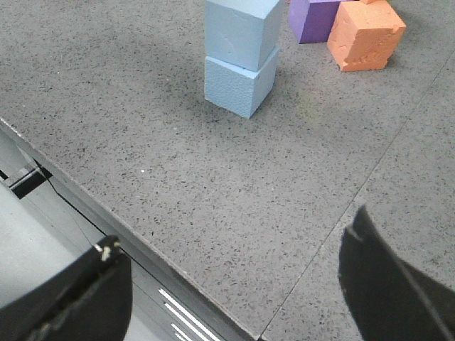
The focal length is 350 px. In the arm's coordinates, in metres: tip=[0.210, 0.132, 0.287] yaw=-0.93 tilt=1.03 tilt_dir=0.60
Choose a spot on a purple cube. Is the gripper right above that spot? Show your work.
Purple cube: at (311, 17)
Where the gripper would land: below the image
Gap right in the image ≈ 0.116 m
Gap up in the image ≈ 0.380 m
Image right, in the arm's axes = (cos(yaw), sin(yaw)) = (cos(-0.93), sin(-0.93)) = (0.598, -0.802)
Image up, in the arm's axes = (-sin(yaw), cos(yaw)) = (0.802, 0.598)
Move = gap right × image right + gap up × image up = 0.116 × (0.598, -0.802) + 0.380 × (0.802, 0.598) = (0.374, 0.134) m
Goal = tip + move = (0.210, 0.132) + (0.374, 0.134) = (0.584, 0.266) m
Distance to move = √(0.374² + 0.134²) = 0.397 m
Lined up (within 0.02 m)? 0.397 ≥ 0.02, so no
